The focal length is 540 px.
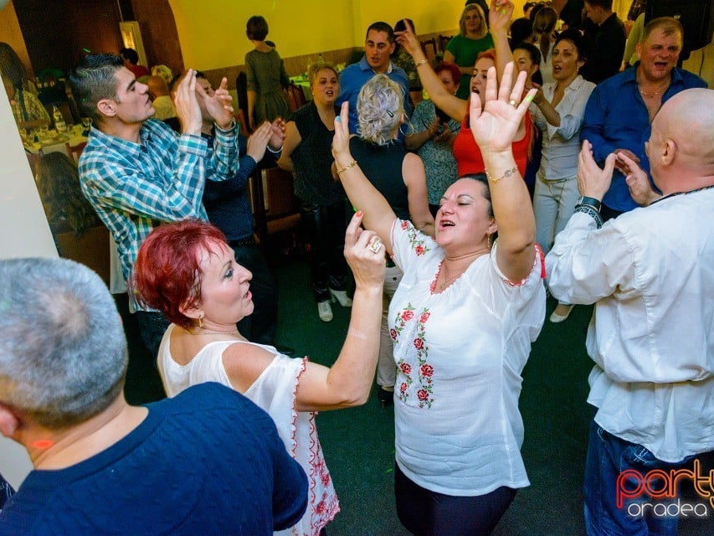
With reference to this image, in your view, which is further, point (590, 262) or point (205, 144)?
point (205, 144)

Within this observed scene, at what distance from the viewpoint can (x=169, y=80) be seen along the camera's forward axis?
5.93 m

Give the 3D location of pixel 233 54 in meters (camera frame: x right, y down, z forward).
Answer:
(-1.62, -2.78, 7.01)

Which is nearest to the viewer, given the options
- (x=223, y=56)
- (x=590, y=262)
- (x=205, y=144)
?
(x=590, y=262)

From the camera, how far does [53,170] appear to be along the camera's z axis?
2840mm

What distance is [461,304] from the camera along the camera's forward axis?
4.84 feet

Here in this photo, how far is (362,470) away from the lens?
2368 millimetres

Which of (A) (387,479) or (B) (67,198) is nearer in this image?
(A) (387,479)

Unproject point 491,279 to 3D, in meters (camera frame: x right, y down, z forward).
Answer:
(0.35, 0.03, 1.41)

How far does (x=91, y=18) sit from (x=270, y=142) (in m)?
5.39

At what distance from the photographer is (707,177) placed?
142 centimetres

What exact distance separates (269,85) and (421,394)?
4613 millimetres

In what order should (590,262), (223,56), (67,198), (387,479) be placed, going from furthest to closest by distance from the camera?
(223,56), (67,198), (387,479), (590,262)

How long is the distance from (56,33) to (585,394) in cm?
696

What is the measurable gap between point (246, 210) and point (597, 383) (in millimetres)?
1748

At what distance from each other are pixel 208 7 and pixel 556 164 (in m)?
5.21

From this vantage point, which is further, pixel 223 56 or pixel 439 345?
pixel 223 56

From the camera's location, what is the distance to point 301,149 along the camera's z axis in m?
3.33

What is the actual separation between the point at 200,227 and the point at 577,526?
5.81 feet

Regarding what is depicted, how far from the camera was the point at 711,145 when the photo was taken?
137 centimetres

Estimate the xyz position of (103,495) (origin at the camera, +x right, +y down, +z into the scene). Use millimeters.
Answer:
(-340, 305, 719)

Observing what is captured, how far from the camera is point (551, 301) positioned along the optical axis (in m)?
3.61

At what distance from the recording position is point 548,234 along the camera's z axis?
3.43 metres
